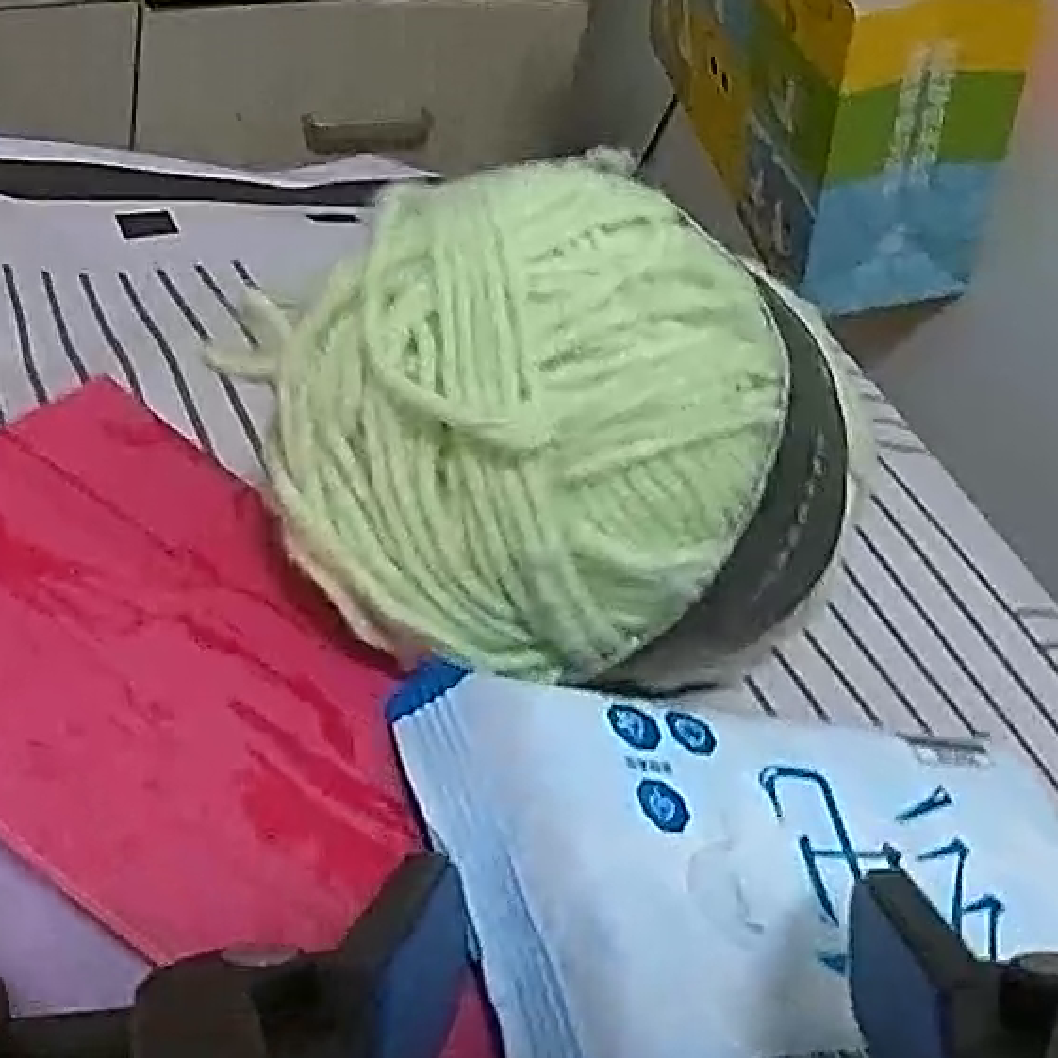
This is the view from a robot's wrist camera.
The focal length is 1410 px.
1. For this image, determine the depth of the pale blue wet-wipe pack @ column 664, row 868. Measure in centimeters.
16.7cm
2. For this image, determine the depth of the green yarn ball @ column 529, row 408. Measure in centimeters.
18.0cm
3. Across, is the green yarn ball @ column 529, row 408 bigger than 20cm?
No
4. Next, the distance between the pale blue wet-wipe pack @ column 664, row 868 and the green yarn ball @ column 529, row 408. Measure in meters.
0.061m
